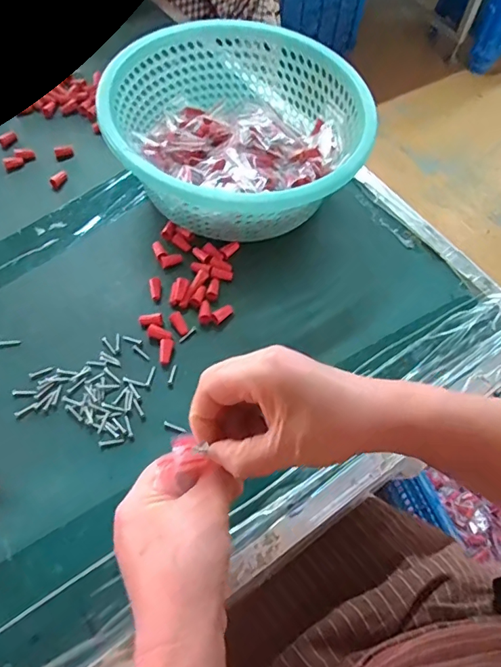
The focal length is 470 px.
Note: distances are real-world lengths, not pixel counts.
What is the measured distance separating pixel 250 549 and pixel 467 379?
0.25m

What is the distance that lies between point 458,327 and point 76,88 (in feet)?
1.88

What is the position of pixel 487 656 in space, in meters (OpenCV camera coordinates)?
(0.153, 0.209, 0.305)

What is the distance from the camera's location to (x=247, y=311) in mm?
488

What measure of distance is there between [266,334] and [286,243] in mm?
107

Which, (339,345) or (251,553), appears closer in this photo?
(251,553)

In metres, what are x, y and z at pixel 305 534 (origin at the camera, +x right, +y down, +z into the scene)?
(0.044, 0.161, 0.378)

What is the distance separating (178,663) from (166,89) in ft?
1.83

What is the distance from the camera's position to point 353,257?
1.696ft

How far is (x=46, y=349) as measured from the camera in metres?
0.45

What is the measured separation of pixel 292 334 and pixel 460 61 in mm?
2100

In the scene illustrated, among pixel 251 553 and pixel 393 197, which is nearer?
pixel 251 553

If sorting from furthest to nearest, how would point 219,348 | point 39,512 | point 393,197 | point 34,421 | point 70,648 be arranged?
point 393,197, point 219,348, point 34,421, point 39,512, point 70,648

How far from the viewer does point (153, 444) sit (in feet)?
1.33

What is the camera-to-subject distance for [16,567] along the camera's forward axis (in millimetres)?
353

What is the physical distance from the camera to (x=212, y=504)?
0.28m

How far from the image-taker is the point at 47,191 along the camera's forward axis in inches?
22.29

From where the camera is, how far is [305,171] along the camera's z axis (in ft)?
1.59

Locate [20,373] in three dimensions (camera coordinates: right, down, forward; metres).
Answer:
(-0.212, 0.037, 0.436)

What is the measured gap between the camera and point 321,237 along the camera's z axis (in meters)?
0.53

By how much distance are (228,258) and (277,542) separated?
0.926 feet

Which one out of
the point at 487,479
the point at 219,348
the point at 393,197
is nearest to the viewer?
the point at 487,479
